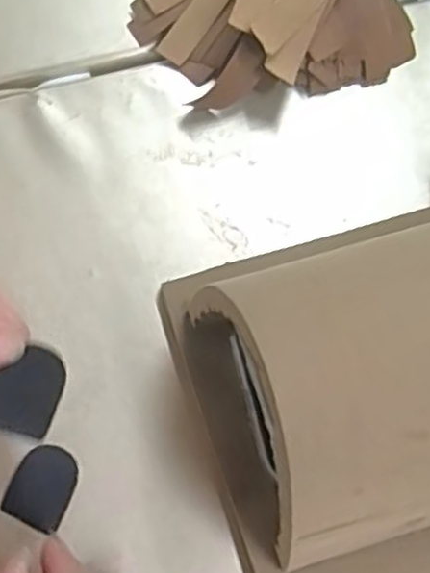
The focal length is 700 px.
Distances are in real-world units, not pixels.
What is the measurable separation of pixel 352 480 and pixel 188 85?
0.766 ft

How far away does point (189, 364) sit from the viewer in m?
0.33

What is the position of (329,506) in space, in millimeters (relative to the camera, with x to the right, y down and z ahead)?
(38, 73, 243)

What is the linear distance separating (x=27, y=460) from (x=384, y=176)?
0.753ft

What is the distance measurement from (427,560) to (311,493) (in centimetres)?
10.2

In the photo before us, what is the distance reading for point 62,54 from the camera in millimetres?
390

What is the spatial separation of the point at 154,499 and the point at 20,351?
100 mm

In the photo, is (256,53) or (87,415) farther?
(256,53)

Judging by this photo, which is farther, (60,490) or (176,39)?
(176,39)

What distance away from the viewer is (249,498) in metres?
0.31

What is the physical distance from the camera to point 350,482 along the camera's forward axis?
0.24 meters

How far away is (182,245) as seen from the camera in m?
0.35

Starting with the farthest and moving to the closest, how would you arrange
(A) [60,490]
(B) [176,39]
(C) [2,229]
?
(B) [176,39]
(C) [2,229]
(A) [60,490]

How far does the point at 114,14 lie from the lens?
1.302 ft

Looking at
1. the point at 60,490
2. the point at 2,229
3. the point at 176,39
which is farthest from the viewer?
the point at 176,39

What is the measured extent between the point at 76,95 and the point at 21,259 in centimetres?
9.8

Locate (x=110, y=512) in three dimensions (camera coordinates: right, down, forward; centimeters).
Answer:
(-4.7, 9.9, 31.1)

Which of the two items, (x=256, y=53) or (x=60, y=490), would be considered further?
(x=256, y=53)

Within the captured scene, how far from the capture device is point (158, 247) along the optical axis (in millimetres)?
353

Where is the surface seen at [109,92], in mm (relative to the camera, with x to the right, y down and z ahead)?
(-58, -107, 378)

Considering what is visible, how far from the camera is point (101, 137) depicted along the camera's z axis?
367 millimetres

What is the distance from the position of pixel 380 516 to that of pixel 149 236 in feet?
0.56

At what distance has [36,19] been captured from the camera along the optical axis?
394 millimetres
